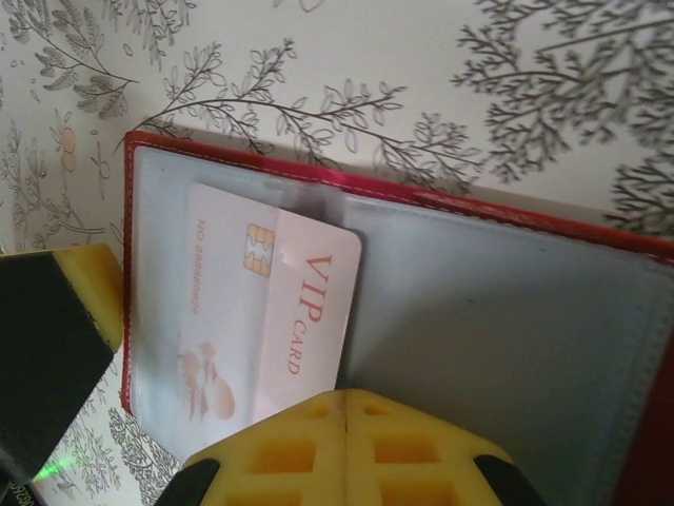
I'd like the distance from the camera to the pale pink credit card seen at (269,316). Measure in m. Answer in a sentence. The camera is separated from the pale pink credit card seen at (269,316) by 0.109 m.
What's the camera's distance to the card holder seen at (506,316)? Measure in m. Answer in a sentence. The camera sees the card holder seen at (506,316) at a depth of 0.077 m.
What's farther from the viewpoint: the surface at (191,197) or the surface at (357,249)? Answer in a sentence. Between the surface at (191,197) and the surface at (357,249), the more distant from the lens is the surface at (191,197).
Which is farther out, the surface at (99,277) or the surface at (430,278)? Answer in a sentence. Between the surface at (99,277) and the surface at (430,278), the object deeper in the scene is the surface at (99,277).
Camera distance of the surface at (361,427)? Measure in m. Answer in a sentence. The distance between the lens and the surface at (361,427) is 0.072 m.
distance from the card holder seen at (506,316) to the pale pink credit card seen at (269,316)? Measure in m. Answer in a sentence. The actual distance between the card holder seen at (506,316) and the pale pink credit card seen at (269,316) is close to 0.060 m.
